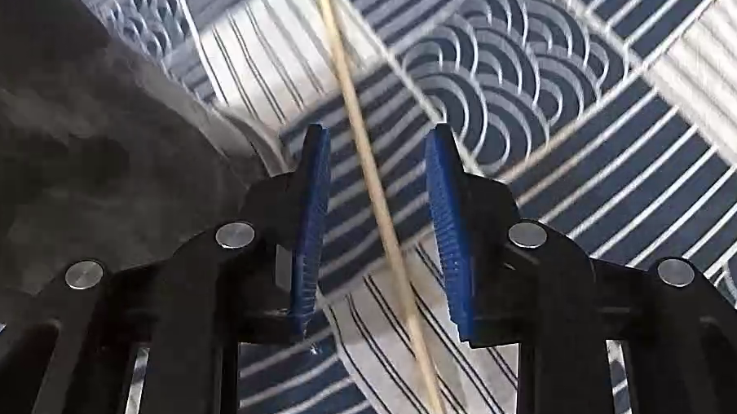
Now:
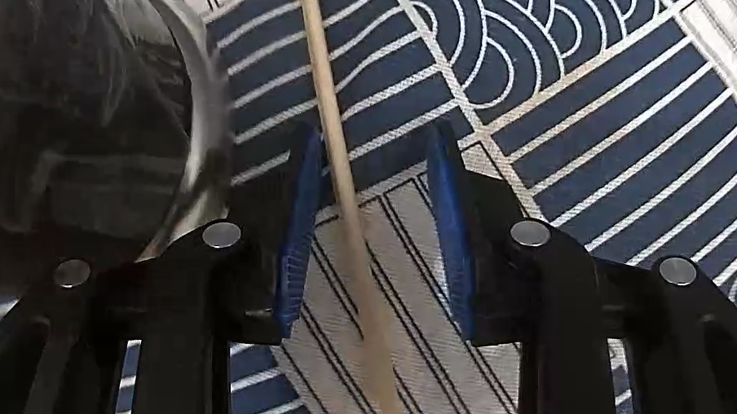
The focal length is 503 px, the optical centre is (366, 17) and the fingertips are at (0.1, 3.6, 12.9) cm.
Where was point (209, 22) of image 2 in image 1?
[281, 135]
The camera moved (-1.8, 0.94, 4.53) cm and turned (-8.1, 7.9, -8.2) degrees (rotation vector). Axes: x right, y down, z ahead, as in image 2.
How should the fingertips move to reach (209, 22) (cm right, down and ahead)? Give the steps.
Same point in image 1: (281, 135)
Lens distortion: too large to triangulate
Depth by eye ≈ 14.8 cm
Right of the camera ≈ -4.8 cm
Down from the camera ≈ 0.2 cm
From the fingertips = (right, down, depth) - fingertips = (-4.8, 0.2, 14.8) - (0.1, 3.6, 12.9) = (-4.9, -3.4, 1.9) cm
Would the fingertips close on that exact spot? no
